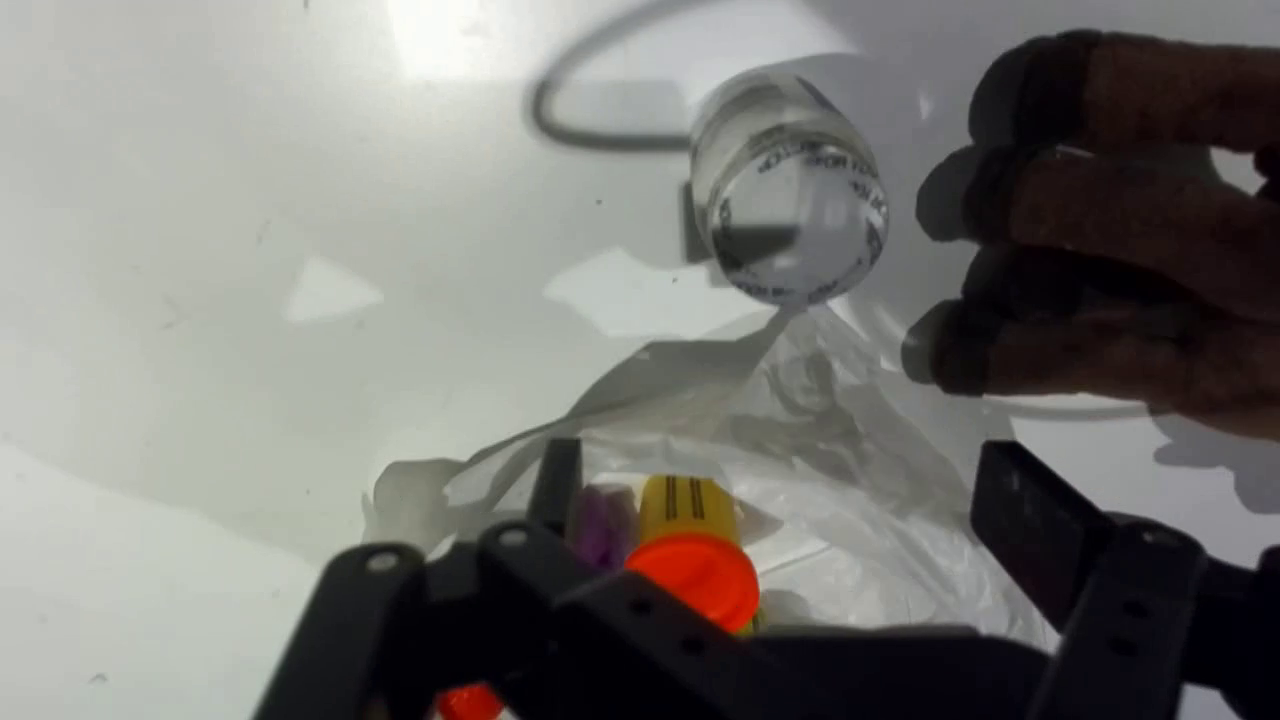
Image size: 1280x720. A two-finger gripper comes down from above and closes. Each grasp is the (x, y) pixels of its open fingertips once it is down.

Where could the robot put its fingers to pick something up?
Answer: [[673, 240], [903, 129]]

